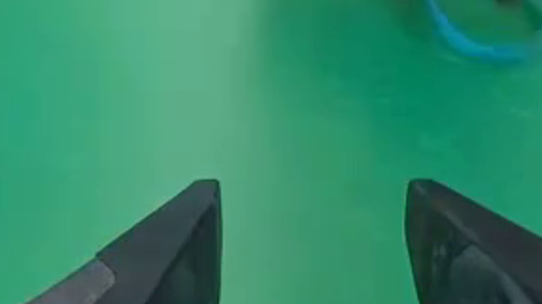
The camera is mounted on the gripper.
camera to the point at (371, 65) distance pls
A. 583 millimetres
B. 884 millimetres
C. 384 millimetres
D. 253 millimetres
D. 253 millimetres
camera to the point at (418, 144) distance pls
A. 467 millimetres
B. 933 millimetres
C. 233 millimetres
C. 233 millimetres
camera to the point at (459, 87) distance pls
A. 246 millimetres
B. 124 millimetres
A. 246 millimetres
